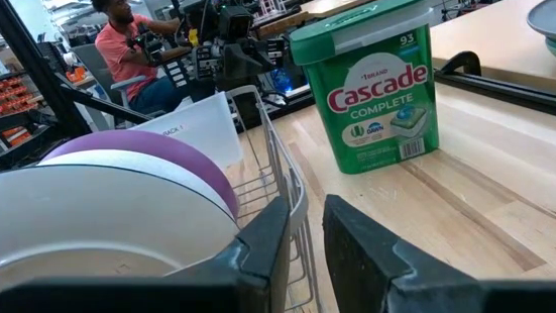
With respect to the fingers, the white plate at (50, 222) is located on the left.
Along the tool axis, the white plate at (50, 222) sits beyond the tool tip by 4.1cm.
